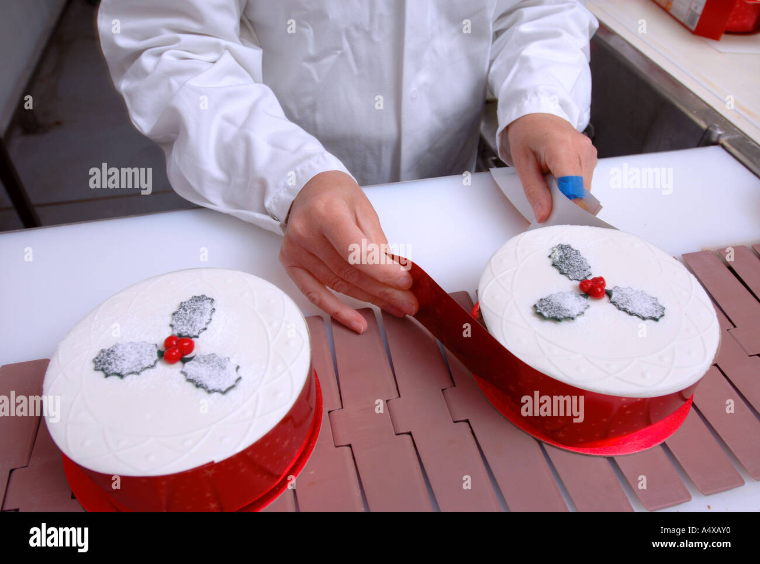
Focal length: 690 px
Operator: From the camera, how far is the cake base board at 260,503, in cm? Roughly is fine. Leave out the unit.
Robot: 52
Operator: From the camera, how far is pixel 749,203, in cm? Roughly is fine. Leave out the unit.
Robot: 76
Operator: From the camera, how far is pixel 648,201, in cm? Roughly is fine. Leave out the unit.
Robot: 76
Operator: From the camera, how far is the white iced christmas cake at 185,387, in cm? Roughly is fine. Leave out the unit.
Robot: 51
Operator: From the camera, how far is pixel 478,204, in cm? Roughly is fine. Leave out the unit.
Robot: 75
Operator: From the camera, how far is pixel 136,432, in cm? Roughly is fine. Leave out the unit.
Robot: 49
